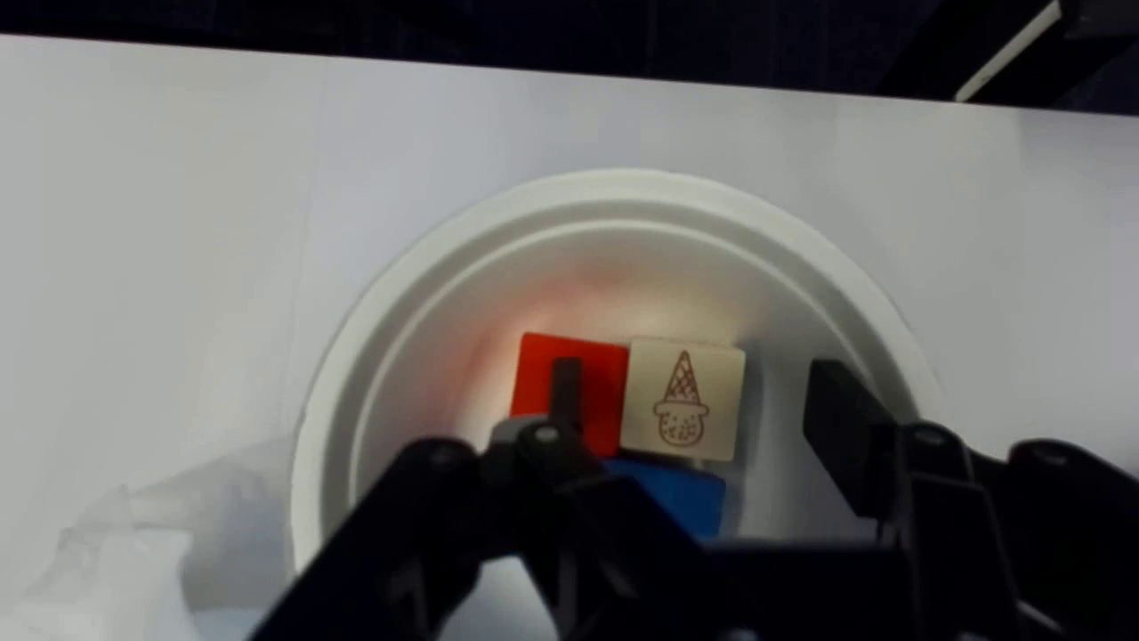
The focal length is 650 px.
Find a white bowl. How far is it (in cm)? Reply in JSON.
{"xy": [618, 255], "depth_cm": 18.0}
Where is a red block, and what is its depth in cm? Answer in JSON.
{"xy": [602, 357], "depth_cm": 18.4}
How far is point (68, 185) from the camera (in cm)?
23.3
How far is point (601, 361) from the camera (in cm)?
18.4
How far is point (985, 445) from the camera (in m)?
0.21
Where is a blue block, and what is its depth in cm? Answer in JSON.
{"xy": [686, 490], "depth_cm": 17.8}
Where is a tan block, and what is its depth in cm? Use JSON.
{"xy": [686, 375], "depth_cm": 18.4}
